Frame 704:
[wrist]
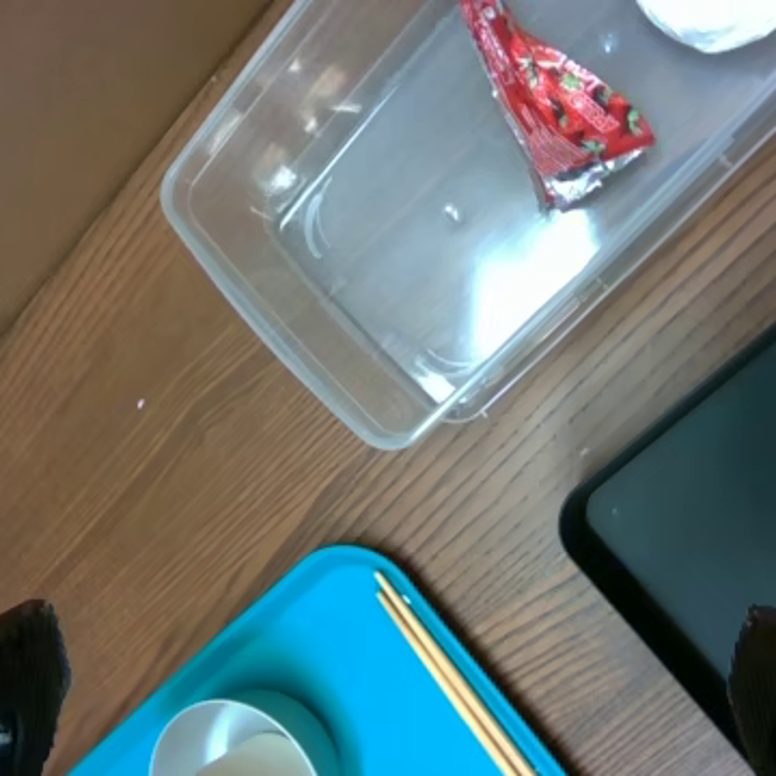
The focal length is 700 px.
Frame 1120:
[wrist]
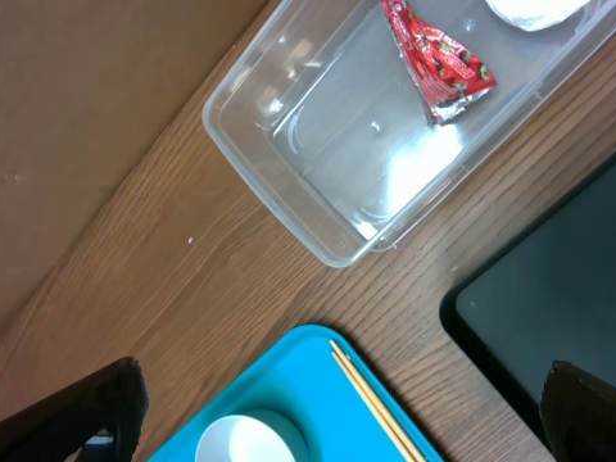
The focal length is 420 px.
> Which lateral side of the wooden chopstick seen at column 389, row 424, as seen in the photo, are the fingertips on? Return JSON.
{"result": "left"}
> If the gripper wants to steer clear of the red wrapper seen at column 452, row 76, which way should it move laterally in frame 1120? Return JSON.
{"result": "left"}
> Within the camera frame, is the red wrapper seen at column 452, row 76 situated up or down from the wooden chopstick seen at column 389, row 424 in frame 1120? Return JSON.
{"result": "up"}
